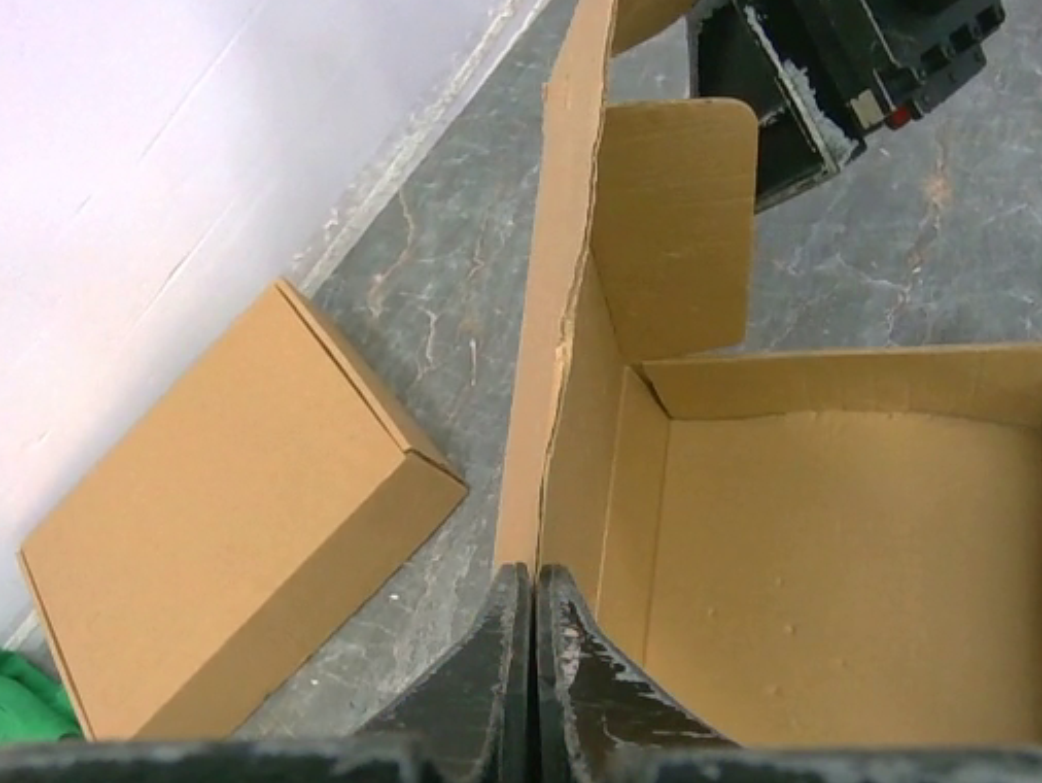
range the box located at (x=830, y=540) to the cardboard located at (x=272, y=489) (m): 0.31
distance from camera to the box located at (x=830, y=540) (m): 0.38
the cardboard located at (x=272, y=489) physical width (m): 0.26
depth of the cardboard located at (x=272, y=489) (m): 0.47
